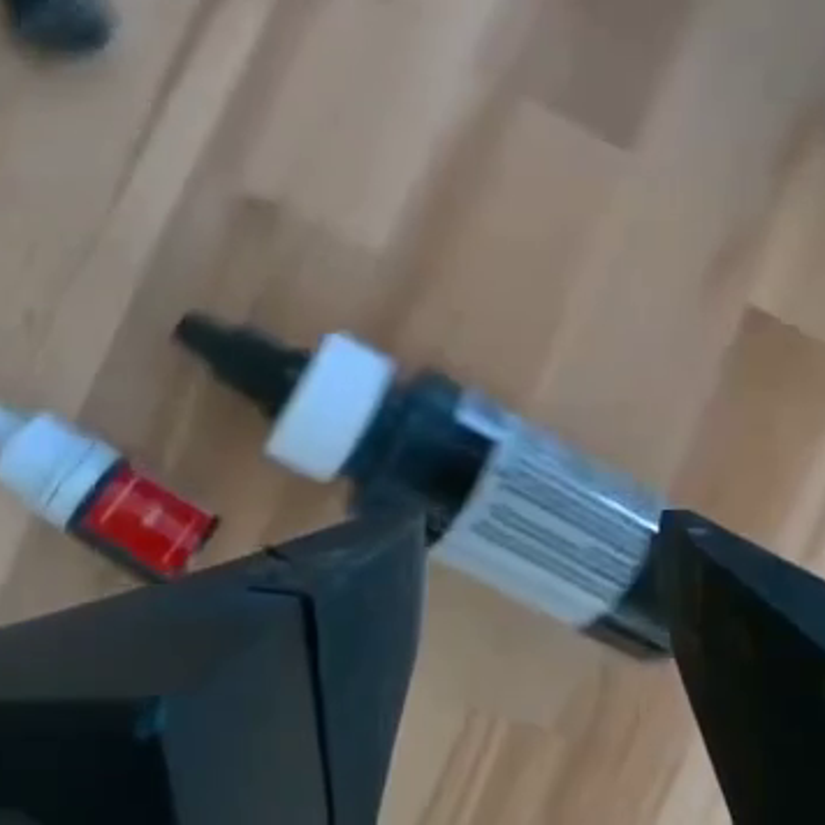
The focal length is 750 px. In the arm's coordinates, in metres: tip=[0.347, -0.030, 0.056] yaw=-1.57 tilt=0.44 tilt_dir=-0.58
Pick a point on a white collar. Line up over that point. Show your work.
White collar: pixel (332, 409)
Where the gripper would land: (494, 507)
Offset right in the image ≈ -0.030 m
Offset up in the image ≈ 0.018 m
Image right, in the arm's axes = (cos(yaw), sin(yaw)) = (cos(-1.57), sin(-1.57)) = (0.001, -1.000)
Image up, in the arm's axes = (-sin(yaw), cos(yaw)) = (1.000, 0.001)
Move = offset right · image right + offset up · image up = -0.030 · (0.001, -1.000) + 0.018 · (1.000, 0.001) = (0.018, 0.030) m
New position = tip + move = (0.347, -0.030) + (0.018, 0.030) = (0.365, 0.000) m
Length of the move = √(0.018² + 0.030²) = 0.035 m
Already lined up (within 0.02 m)? 0.035 ≥ 0.02, so no
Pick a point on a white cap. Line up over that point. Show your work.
White cap: pixel (47, 462)
Where the gripper would land: (494, 507)
Offset right in the image ≈ -0.082 m
Offset up in the image ≈ 0.008 m
Image right, in the arm's axes = (cos(yaw), sin(yaw)) = (cos(-1.57), sin(-1.57)) = (0.001, -1.000)
Image up, in the arm's axes = (-sin(yaw), cos(yaw)) = (1.000, 0.001)
Move = offset right · image right + offset up · image up = -0.082 · (0.001, -1.000) + 0.008 · (1.000, 0.001) = (0.008, 0.082) m
New position = tip + move = (0.347, -0.030) + (0.008, 0.082) = (0.355, 0.052) m
Length of the move = √(0.008² + 0.082²) = 0.082 m
Already lined up (within 0.02 m)? 0.082 ≥ 0.02, so no
